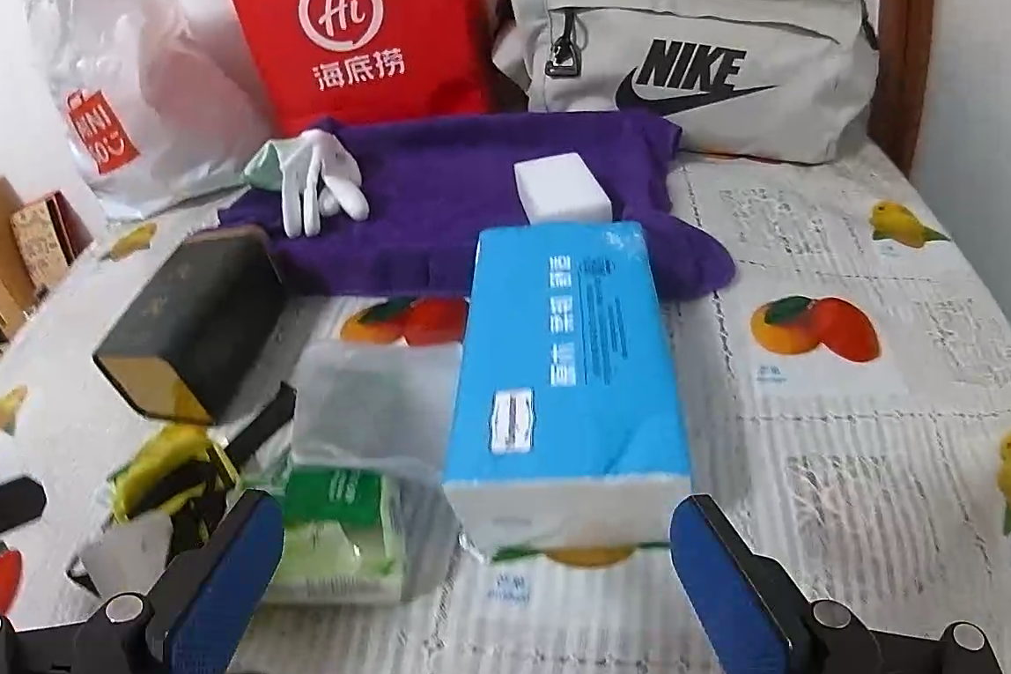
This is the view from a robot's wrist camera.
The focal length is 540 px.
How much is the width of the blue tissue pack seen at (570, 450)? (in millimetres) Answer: 84 millimetres.
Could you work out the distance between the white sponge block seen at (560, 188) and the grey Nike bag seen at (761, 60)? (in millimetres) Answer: 223 millimetres.
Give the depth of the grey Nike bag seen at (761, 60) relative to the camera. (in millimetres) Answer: 358 millimetres.
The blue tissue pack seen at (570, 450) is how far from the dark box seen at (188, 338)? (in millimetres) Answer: 214 millimetres.
